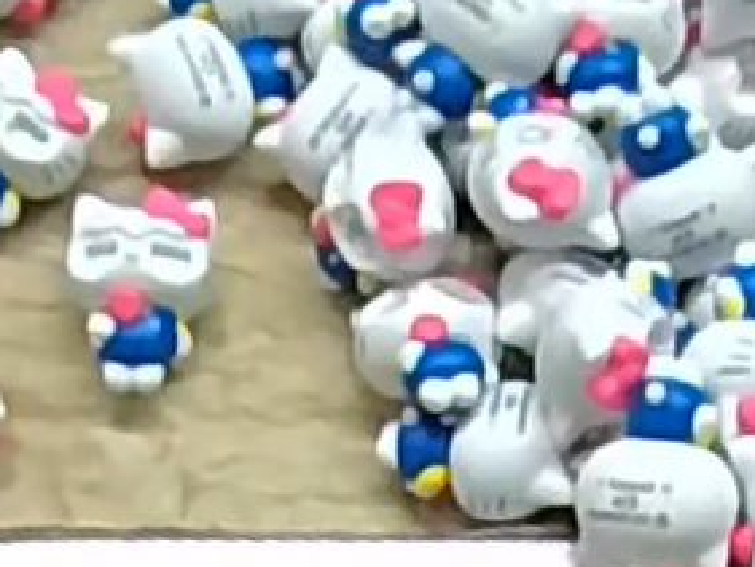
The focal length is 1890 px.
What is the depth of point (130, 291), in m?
0.32
